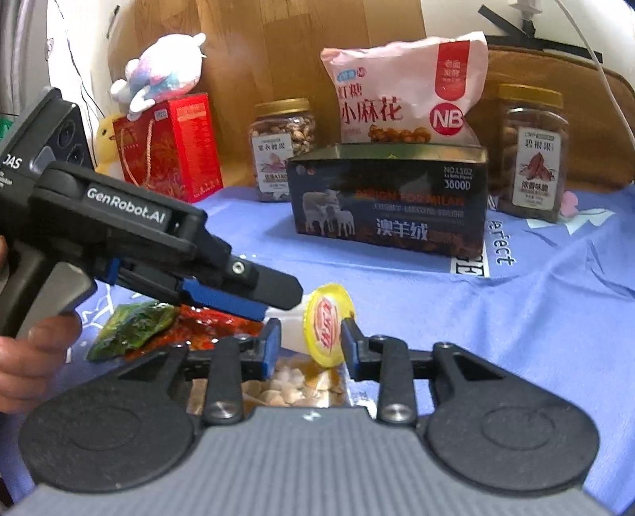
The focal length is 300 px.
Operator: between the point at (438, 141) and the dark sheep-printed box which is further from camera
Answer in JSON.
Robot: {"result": "point at (438, 141)"}
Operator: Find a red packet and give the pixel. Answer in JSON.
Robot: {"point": [214, 326]}
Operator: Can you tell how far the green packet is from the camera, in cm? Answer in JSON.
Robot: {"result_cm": 19.5}
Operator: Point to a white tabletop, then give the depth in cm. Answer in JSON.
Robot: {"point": null, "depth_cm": null}
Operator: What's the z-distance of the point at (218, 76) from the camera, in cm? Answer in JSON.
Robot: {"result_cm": 47.5}
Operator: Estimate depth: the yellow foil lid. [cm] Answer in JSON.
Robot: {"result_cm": 13.7}
